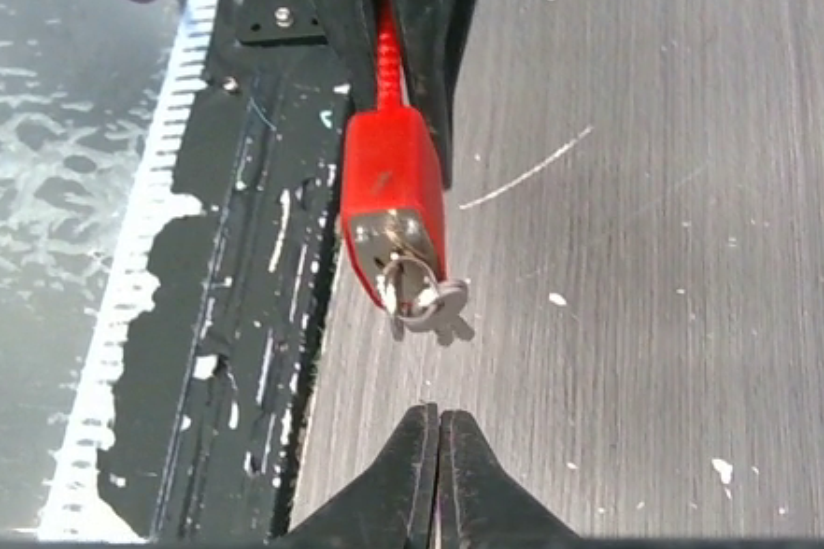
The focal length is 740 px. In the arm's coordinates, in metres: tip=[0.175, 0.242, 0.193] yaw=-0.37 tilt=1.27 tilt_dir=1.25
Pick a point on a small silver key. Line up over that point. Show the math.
Small silver key: at (430, 299)
Spot straight below the gripper: (523, 536)
Gap right in the image ≈ 0.000 m
Gap up in the image ≈ 0.025 m
Image right, in the arm's axes = (cos(yaw), sin(yaw)) = (cos(-0.37), sin(-0.37)) = (0.932, -0.362)
Image up, in the arm's axes = (-sin(yaw), cos(yaw)) = (0.362, 0.932)
Move = gap right · image right + gap up · image up = 0.000 · (0.932, -0.362) + 0.025 · (0.362, 0.932) = (0.009, 0.023) m
Target = tip + move = (0.175, 0.242) + (0.009, 0.023) = (0.184, 0.265) m
Length of the move = √(0.009² + 0.023²) = 0.025 m
Lined up before the move (within 0.02 m)? 0.025 ≥ 0.02, so no
